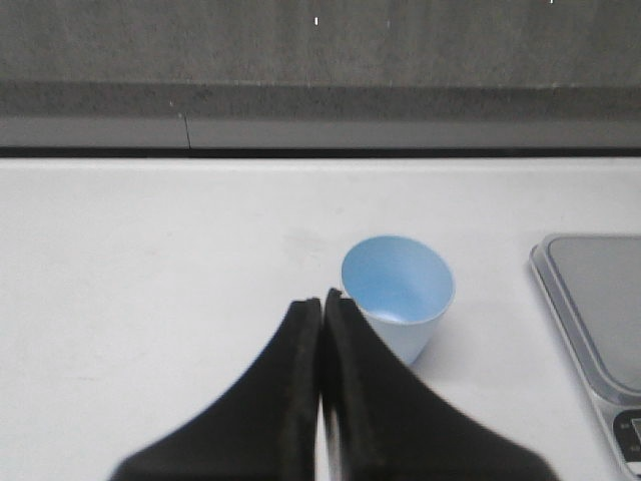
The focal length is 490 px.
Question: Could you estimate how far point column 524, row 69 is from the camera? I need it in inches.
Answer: 20.1 in

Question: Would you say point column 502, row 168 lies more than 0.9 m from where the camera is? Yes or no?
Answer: no

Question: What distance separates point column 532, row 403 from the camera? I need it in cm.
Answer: 34.7 cm

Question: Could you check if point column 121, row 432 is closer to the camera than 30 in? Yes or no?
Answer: yes

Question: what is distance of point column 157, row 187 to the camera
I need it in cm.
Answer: 49.7 cm

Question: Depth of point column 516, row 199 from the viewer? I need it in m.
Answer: 0.506 m

